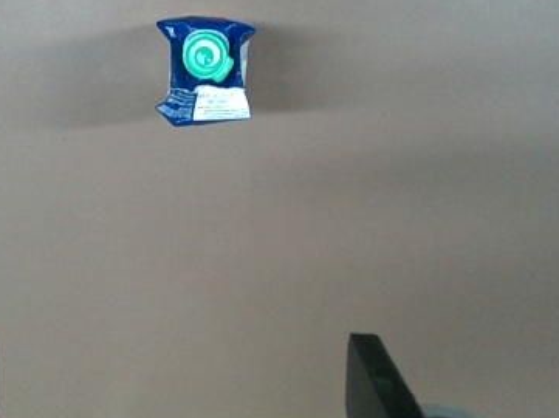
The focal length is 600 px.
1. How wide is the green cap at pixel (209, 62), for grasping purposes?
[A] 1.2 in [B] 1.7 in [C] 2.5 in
A
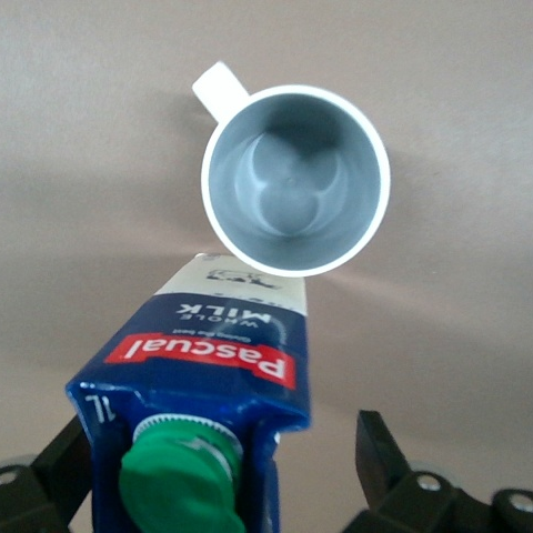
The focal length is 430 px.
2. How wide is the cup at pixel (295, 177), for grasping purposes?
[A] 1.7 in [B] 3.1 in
B
